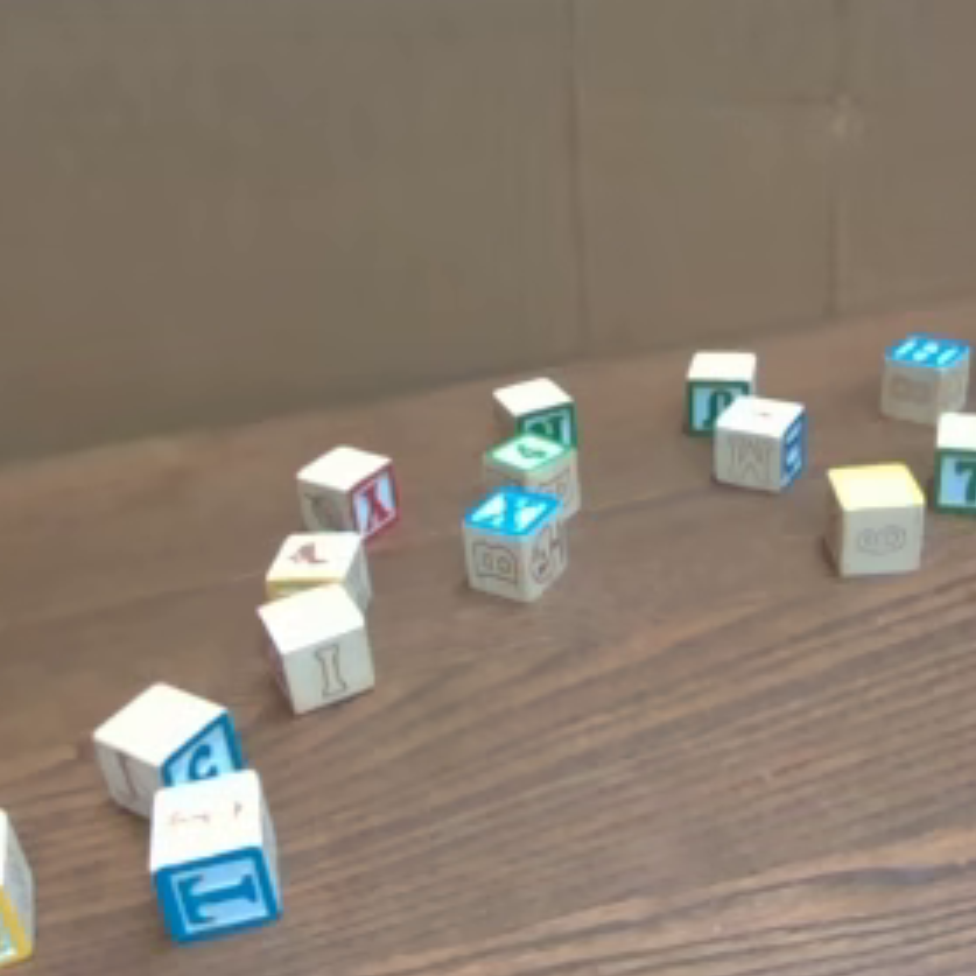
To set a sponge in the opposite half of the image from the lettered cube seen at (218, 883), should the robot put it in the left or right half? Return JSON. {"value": "right"}
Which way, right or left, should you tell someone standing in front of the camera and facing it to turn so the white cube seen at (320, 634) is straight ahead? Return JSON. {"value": "right"}
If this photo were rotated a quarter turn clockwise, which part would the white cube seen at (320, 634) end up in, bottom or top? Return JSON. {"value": "top"}
